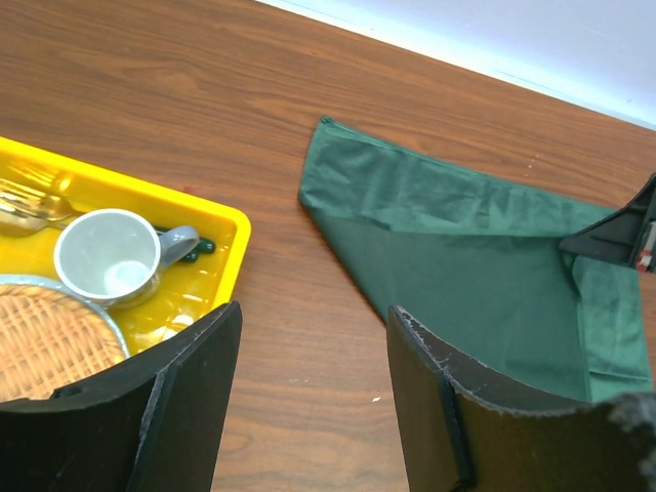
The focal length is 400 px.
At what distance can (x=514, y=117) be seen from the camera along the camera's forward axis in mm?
586

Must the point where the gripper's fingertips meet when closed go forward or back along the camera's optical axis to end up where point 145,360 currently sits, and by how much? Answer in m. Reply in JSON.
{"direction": "back", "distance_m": 0.057}

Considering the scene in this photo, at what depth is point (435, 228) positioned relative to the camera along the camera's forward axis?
481 mm

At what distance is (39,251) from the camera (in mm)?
350

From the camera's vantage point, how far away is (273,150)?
45.5cm

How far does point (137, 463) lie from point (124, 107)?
442mm

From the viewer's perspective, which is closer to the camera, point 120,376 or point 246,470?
point 120,376

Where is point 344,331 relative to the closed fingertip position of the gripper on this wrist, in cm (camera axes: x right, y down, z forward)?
(1.9, 6.0, 26.1)

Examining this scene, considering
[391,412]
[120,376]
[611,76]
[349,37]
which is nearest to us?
[120,376]

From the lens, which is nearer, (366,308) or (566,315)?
(366,308)

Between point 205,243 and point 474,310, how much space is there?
0.304 m

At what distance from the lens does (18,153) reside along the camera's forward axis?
1.043ft

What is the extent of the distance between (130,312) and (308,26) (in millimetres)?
424

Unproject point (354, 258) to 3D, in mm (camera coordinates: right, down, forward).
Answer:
(21, 10, 438)

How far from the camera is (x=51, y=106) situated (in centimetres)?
40.1

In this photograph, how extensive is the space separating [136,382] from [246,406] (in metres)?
0.310

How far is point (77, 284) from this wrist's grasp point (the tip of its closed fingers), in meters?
0.213

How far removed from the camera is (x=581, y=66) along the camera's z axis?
0.605m

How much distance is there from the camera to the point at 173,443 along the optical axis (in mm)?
86

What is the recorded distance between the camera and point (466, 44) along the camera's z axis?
58.4 cm

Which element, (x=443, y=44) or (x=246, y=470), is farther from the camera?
(x=443, y=44)

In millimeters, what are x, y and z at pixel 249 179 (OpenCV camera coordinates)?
(-93, -76, 435)

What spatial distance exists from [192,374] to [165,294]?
0.298 metres

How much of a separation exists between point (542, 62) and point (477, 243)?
332 millimetres

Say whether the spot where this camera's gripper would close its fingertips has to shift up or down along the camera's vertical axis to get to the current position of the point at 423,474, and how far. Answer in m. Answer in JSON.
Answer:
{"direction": "down", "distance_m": 0.028}

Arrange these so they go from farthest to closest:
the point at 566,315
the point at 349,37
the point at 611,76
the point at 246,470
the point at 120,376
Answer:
the point at 611,76
the point at 349,37
the point at 566,315
the point at 246,470
the point at 120,376

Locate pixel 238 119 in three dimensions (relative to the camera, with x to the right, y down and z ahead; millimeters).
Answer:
(-110, -148, 455)
